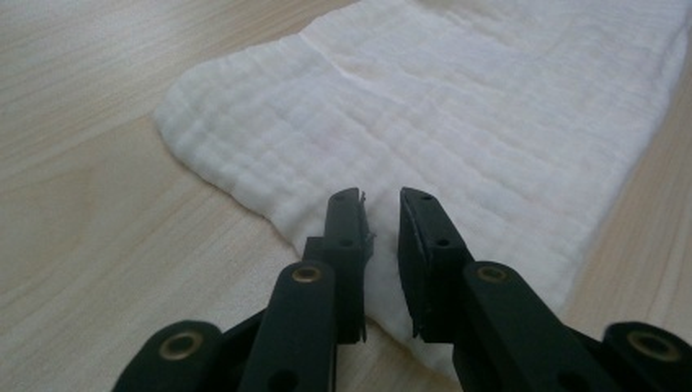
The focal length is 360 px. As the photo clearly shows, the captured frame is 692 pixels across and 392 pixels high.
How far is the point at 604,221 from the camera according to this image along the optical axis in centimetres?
13.2

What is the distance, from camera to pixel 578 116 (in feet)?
0.509

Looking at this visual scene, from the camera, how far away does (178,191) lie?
11.9 centimetres

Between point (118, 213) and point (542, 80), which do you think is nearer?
point (118, 213)

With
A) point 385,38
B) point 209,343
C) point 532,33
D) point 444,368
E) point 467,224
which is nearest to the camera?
point 209,343

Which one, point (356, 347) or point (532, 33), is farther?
point (532, 33)

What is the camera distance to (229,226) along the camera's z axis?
0.115 metres

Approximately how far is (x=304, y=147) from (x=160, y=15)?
105 mm

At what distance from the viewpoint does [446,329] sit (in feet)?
0.248

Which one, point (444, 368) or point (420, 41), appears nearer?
point (444, 368)

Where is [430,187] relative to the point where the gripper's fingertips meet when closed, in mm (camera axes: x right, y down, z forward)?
(18, -10, 1)

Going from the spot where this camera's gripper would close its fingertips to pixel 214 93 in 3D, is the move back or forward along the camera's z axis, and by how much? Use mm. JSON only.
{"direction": "forward", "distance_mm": 21}

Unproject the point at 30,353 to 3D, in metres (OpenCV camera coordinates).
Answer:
(-0.083, 0.041, 0.093)

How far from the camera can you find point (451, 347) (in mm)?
85

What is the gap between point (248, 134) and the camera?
0.114 metres

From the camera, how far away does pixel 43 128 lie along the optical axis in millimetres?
124

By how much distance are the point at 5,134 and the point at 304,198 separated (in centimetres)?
11.0

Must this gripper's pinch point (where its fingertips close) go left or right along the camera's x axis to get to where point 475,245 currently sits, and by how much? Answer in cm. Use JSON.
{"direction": "right", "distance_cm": 2.7}

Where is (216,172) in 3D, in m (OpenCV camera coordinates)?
(-0.045, -0.008, 0.122)

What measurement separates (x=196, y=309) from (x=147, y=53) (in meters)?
0.110

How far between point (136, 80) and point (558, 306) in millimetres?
170

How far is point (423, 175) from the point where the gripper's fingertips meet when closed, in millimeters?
22

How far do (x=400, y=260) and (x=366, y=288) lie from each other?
0.011m

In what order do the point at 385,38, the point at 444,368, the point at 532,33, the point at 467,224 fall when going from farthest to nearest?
the point at 532,33
the point at 385,38
the point at 467,224
the point at 444,368

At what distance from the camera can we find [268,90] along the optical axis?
130 mm

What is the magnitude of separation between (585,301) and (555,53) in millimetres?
131

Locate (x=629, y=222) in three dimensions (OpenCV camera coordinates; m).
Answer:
(0.108, 0.010, 0.134)
